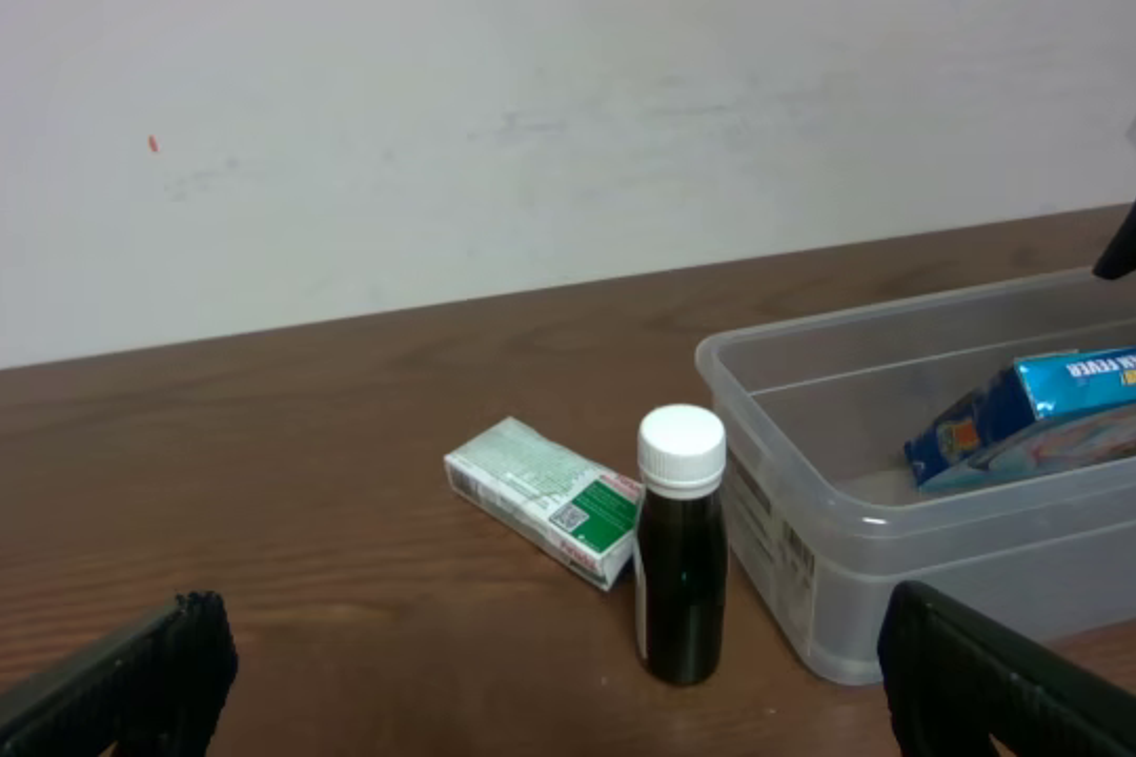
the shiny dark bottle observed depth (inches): 9.6
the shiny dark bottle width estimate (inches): 1.3
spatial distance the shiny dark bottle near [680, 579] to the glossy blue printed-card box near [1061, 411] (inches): 6.4
